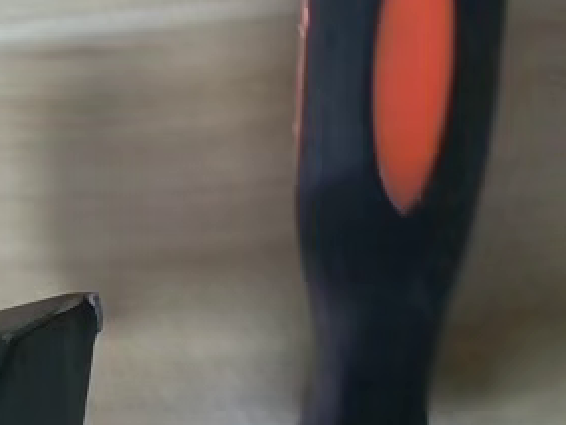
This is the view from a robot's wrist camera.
Let me know the depth of the screwdriver located at (381, 152). In inches, please. Number only.
=> 3.6
how far is the screwdriver located at (381, 152) from the point at (111, 248) in real life
In inches, please. Number only.
=> 1.9
I want to know how far the point at (186, 109) is from the camera. In inches, please. Number only.
=> 4.6
